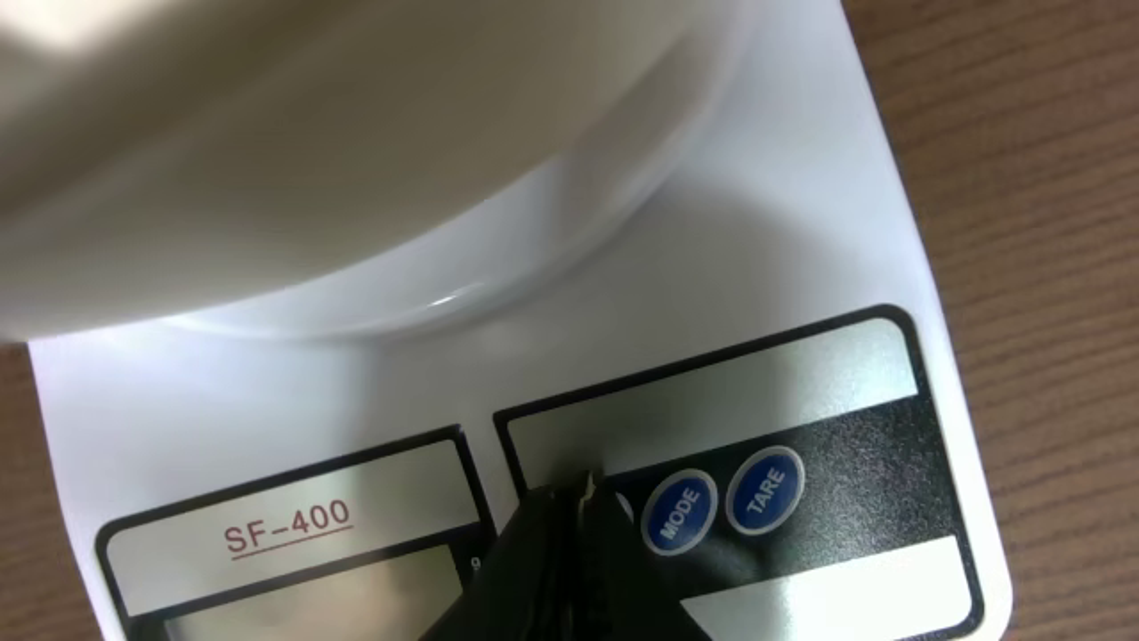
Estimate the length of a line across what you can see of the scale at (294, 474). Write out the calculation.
Real size ≈ 15.0 cm
Opposite edges: (68, 526), (939, 305)
Size in the image = sqrt((939 - 68)^2 + (526 - 305)^2) = 899 px
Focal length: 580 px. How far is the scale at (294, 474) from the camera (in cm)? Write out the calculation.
Depth = focal length * real size / size in the image = 580 * 15.0 / 899 = 9.7 cm
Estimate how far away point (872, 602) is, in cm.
9.2
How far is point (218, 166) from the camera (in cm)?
9.4
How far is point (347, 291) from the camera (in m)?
0.094
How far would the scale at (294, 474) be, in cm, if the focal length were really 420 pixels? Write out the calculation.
Depth = focal length * real size / size in the image = 420 * 15.0 / 899 = 7.0 cm
